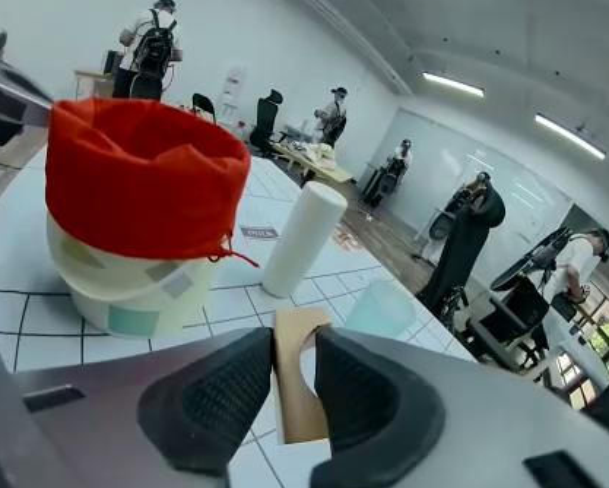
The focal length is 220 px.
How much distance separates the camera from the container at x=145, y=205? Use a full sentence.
From the viewpoint of this photo, the container at x=145, y=205 is 0.114 m away.
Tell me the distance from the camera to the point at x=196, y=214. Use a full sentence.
The z-distance from the camera to the point at x=196, y=214 is 0.141 m.
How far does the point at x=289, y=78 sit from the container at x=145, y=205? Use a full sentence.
Measured point to point, the container at x=145, y=205 and the point at x=289, y=78 are 4.172 m apart.
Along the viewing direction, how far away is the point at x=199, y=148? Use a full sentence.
As far as I can tell, the point at x=199, y=148 is 0.237 m from the camera.
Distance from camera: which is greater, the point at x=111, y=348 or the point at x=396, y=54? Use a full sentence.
Seen from the camera, of the point at x=111, y=348 and the point at x=396, y=54 the further one is the point at x=396, y=54.
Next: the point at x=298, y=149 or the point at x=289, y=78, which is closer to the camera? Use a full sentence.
In this photo, of the point at x=298, y=149 and the point at x=289, y=78, the one closer to the camera is the point at x=298, y=149.
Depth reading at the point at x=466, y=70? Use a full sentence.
The distance from the camera to the point at x=466, y=70 is 3.086 m.
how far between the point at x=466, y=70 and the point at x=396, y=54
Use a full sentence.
Going straight from the point at x=466, y=70 to the point at x=396, y=54 covers 1.512 m.
